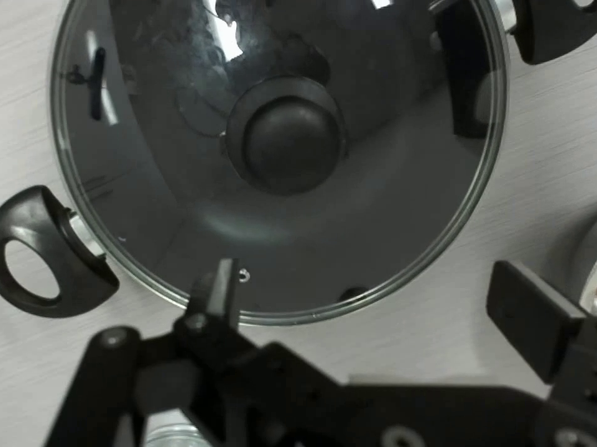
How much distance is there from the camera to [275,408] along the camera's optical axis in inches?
3.32

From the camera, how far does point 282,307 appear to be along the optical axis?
299 millimetres

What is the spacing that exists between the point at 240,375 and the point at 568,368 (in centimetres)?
6.7

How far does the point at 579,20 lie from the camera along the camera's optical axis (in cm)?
23.7

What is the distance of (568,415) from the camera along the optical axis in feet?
0.261

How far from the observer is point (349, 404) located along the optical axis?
3.27 inches

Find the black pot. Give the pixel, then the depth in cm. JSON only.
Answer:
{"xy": [80, 286], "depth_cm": 27.2}

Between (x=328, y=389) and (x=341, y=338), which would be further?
(x=341, y=338)

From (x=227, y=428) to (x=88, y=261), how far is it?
20.5 centimetres

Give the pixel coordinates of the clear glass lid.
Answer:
(388, 230)

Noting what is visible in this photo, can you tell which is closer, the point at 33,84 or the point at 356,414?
the point at 356,414

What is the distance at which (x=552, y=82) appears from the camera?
357 millimetres

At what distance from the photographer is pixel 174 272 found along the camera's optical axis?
0.288 metres

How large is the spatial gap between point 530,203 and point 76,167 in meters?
0.351

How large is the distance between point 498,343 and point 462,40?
1.025ft

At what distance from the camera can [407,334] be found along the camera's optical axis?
435 millimetres

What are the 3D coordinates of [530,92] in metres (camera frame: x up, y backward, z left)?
(0.100, -0.359, -0.177)

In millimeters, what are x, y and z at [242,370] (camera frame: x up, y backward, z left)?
(-30, -91, 11)

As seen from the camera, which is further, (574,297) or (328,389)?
(574,297)
